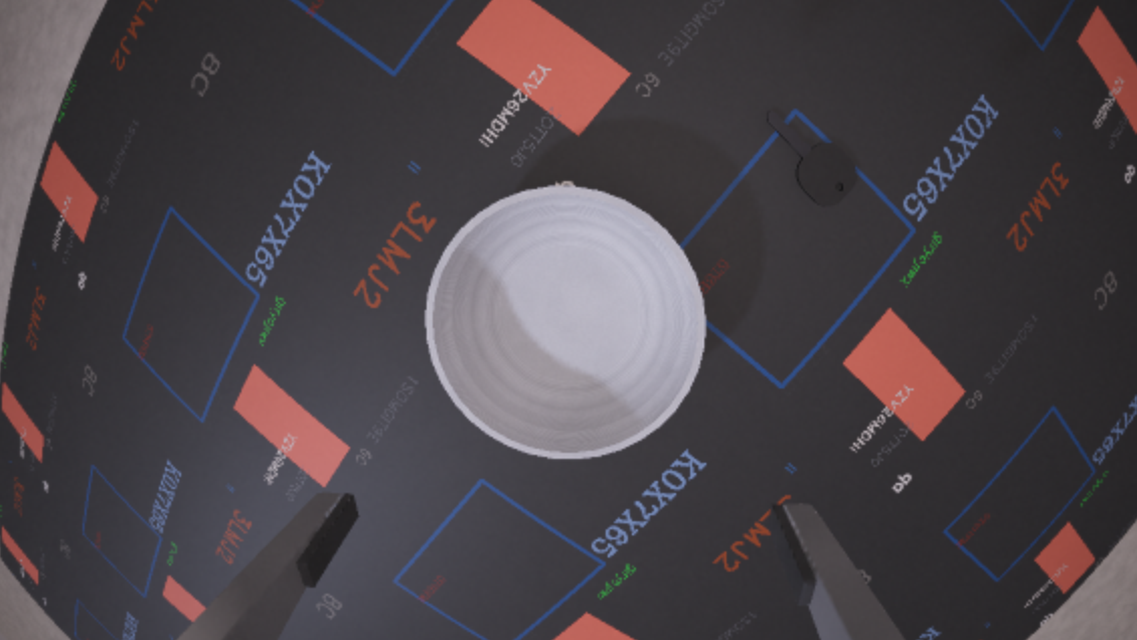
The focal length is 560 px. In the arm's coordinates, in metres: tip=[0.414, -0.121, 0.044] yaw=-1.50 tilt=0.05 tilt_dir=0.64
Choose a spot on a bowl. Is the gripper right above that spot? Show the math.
Bowl: pixel (566, 323)
Spot straight below the gripper: (592, 337)
Gap right in the picture ≈ -0.012 m
Gap up in the picture ≈ 0.006 m
Picture right, in the arm's axes = (cos(yaw), sin(yaw)) = (cos(-1.50), sin(-1.50)) = (0.071, -0.997)
Picture up, in the arm's axes = (-sin(yaw), cos(yaw)) = (0.997, 0.071)
Move = gap right × picture right + gap up × picture up = -0.012 × (0.071, -0.997) + 0.006 × (0.997, 0.071) = (0.005, 0.012) m
New position = tip + move = (0.414, -0.121) + (0.005, 0.012) = (0.419, -0.109) m
Length of the move = √(0.005² + 0.012²) = 0.013 m
Lined up (within 0.02 m)? 0.013 < 0.02, so yes
